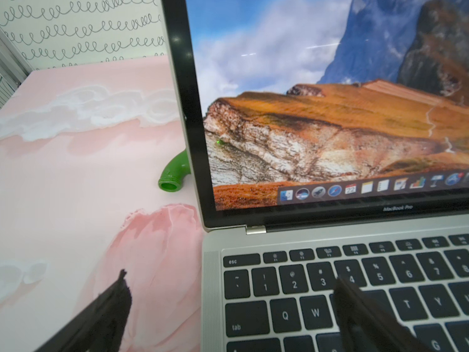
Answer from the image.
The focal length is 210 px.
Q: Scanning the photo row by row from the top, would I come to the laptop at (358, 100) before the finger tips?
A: Yes
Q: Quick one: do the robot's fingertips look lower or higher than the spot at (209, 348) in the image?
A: Higher
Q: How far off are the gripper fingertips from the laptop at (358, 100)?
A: Roughly 11.4 centimetres
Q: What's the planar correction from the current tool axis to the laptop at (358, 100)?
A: Right: 7.0 centimetres; up: 6.8 centimetres
